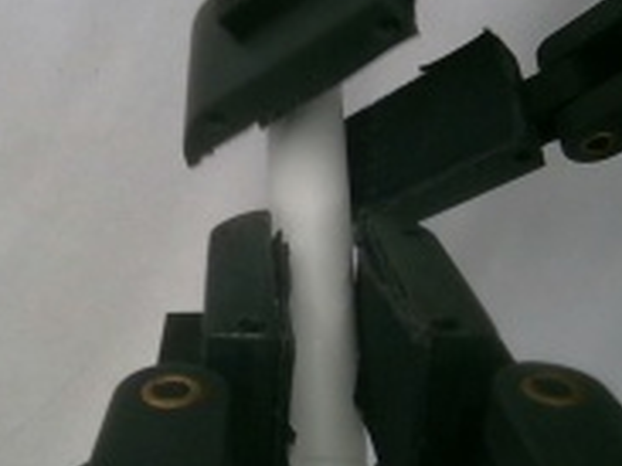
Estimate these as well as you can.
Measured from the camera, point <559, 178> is 19.7 centimetres away.
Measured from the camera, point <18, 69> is 18.7 centimetres away.
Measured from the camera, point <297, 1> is 8.2 centimetres away.
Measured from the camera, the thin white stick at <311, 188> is 9.5 centimetres away.
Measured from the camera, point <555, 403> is 6.8 centimetres away.
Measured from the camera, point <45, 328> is 17.2 centimetres away.
